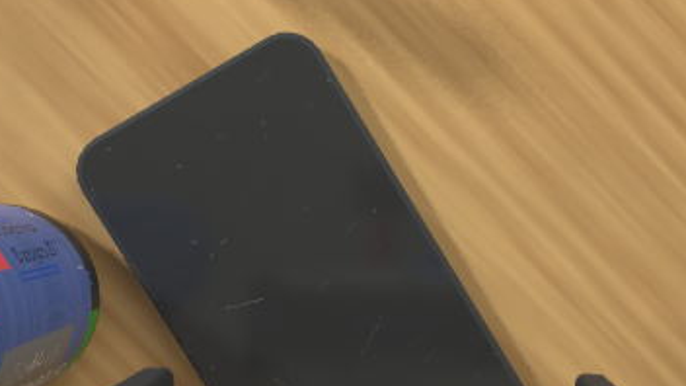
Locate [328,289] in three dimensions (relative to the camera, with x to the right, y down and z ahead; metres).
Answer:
(-0.004, 0.027, 0.189)

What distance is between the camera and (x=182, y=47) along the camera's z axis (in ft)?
0.66

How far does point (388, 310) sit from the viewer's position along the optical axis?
18.8cm

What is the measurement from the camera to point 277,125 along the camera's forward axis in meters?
0.19

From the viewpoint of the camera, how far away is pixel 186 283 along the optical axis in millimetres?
193

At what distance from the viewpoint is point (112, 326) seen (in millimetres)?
203

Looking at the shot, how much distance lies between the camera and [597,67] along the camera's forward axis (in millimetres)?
191

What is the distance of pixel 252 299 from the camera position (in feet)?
0.63

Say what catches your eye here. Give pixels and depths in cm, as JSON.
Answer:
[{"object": "phone", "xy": [322, 310], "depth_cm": 19.0}]

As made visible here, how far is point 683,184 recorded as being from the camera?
189mm

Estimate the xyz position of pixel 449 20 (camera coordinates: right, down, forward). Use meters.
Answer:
(0.031, -0.051, 0.195)
